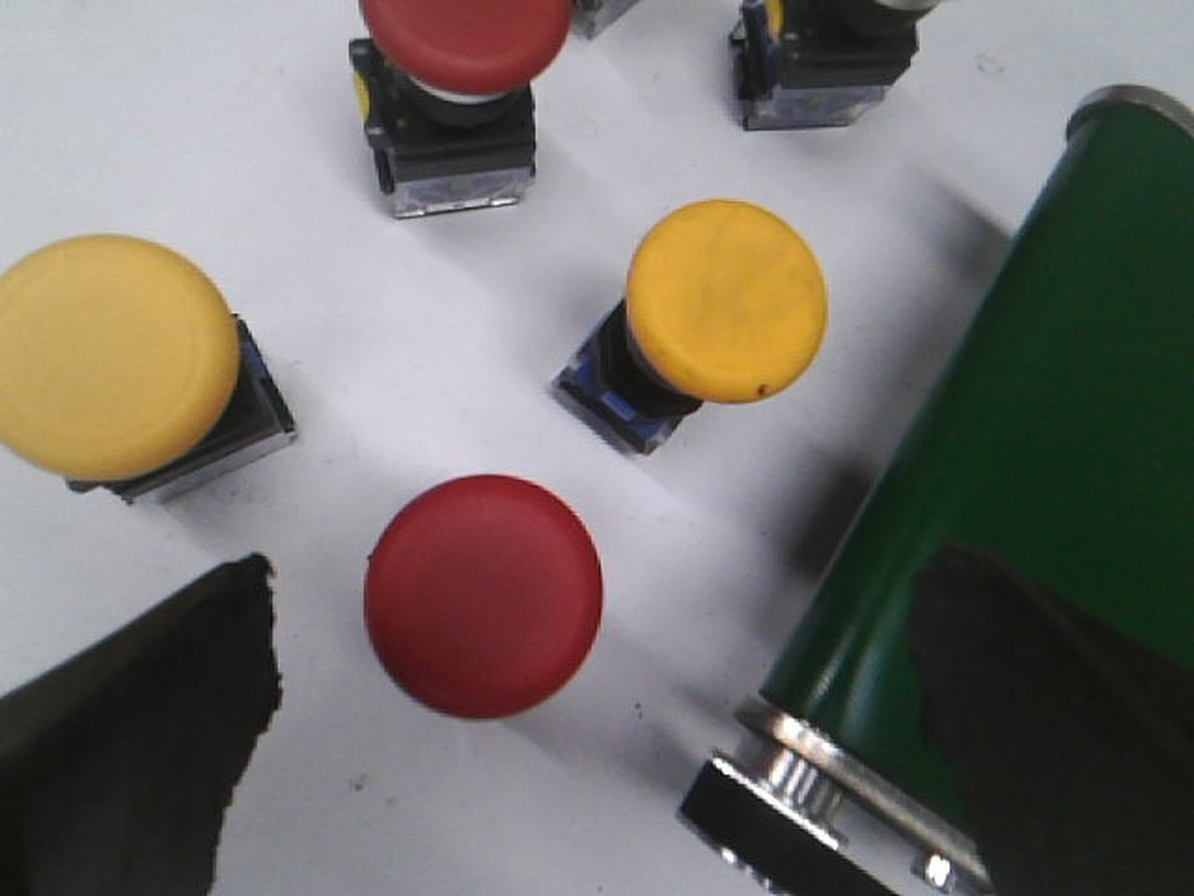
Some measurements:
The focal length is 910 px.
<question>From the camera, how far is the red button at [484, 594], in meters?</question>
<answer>0.147</answer>
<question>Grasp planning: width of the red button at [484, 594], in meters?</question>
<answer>0.038</answer>
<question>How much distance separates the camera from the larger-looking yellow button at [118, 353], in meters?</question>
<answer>0.141</answer>
